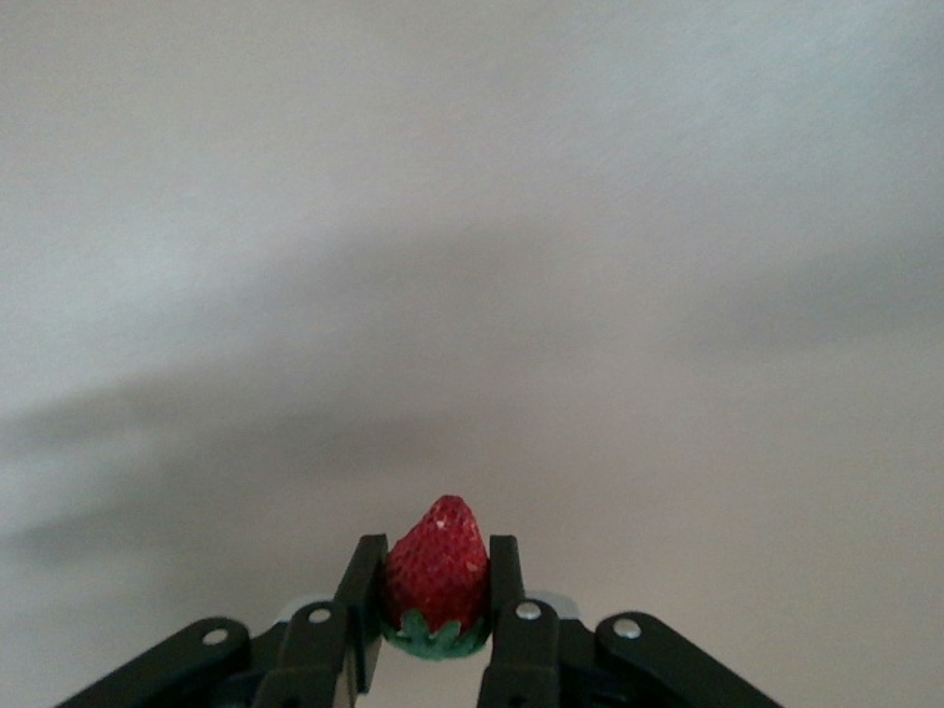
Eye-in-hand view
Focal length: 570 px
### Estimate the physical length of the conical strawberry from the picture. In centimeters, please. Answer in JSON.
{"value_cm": 3.6}

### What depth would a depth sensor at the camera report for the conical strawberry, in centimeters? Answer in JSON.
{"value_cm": 13.5}

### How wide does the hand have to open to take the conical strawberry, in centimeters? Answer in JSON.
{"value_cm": 2.5}

